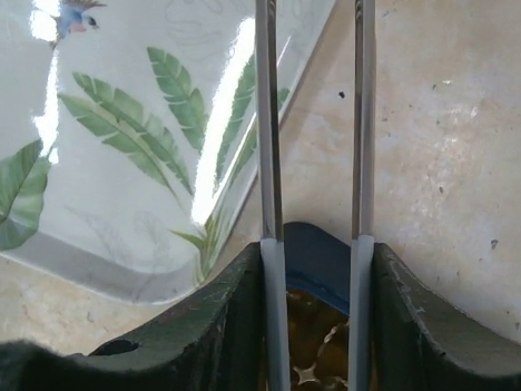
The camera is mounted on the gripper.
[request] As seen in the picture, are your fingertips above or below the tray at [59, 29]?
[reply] below
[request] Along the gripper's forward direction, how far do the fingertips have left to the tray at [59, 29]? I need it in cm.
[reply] 12.2 centimetres
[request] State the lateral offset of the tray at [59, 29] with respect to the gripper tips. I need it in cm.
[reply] 12.5 centimetres to the left
